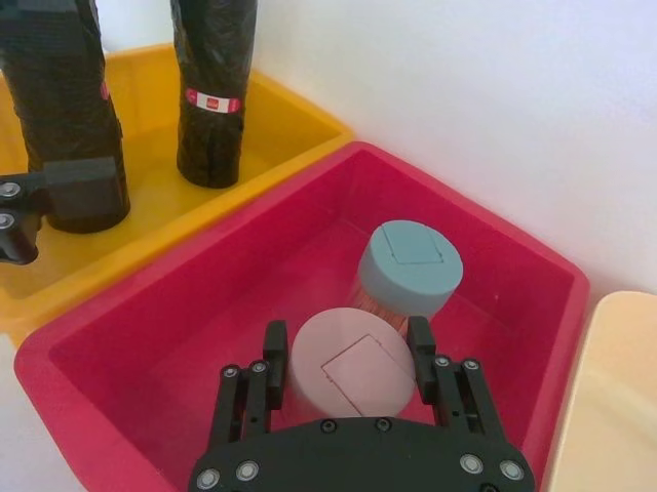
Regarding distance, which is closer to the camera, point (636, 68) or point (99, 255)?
point (636, 68)

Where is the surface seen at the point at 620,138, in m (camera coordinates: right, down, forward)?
(0.157, -0.058, 0.216)

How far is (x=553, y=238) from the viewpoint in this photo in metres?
0.260

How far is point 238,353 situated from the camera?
22.1 cm

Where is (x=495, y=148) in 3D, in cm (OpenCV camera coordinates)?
(10.7, -6.3, 26.0)

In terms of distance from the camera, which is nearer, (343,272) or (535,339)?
(535,339)

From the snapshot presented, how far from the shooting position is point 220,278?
0.211m

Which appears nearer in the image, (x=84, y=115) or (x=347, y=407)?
(x=347, y=407)

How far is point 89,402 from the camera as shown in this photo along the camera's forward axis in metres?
0.130

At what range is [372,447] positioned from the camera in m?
0.094

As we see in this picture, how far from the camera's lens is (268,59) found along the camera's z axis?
322 millimetres

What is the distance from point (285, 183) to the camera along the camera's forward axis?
0.228m

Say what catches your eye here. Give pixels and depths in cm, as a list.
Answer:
- grey-lidded jar [411, 269]: 18.5 cm
- pink-lidded jar [344, 370]: 13.6 cm
- garbage bag [61, 97]: 19.0 cm
- red-and-white sticker [210, 99]: 25.3 cm

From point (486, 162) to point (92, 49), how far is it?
0.230 meters

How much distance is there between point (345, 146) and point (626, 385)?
23.4 centimetres

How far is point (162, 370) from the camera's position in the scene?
0.205 meters

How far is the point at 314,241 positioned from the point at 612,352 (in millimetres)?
200

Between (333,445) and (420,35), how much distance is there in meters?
0.247
